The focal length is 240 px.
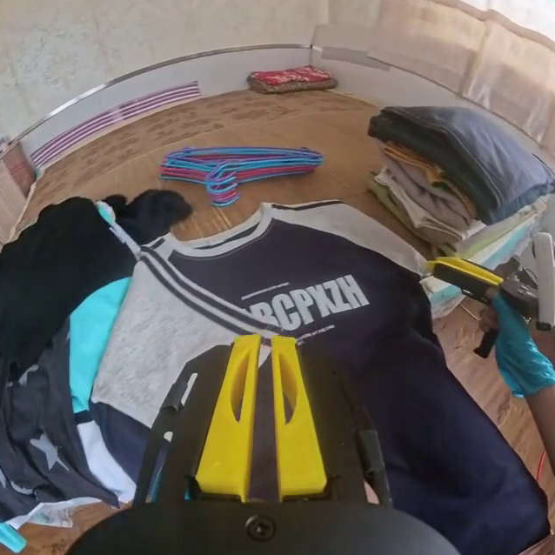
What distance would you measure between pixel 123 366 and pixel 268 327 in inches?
8.59

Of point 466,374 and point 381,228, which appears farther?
point 381,228

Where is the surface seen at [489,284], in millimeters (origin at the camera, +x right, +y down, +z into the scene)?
(274, -8, 253)

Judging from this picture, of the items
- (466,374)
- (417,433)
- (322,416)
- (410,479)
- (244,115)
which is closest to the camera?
(322,416)

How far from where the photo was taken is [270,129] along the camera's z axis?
3.322 feet

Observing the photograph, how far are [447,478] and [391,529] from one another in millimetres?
287

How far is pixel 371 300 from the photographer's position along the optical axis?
15.76 inches

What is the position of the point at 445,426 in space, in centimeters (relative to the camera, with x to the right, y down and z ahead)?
(22.0, 17.6, 22.9)

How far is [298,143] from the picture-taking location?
88.1 cm

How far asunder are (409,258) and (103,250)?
1.924 feet

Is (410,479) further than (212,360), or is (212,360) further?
(410,479)

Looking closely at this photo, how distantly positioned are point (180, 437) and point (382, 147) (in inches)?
25.83

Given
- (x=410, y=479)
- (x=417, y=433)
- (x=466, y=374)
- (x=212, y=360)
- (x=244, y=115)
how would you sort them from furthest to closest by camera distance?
(x=244, y=115) → (x=466, y=374) → (x=417, y=433) → (x=410, y=479) → (x=212, y=360)

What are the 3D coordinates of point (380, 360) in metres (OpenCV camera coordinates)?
(0.153, 0.115, 0.326)

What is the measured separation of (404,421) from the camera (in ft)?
0.827

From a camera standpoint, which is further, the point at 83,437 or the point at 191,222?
the point at 191,222

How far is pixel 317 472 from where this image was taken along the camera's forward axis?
2.06 inches

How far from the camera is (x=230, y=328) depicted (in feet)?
1.198

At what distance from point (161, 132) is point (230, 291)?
123.8 centimetres

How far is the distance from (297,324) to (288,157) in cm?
48.0

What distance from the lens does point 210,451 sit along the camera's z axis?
58mm

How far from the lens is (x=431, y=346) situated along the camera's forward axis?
33.5 cm

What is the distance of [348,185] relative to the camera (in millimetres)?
674
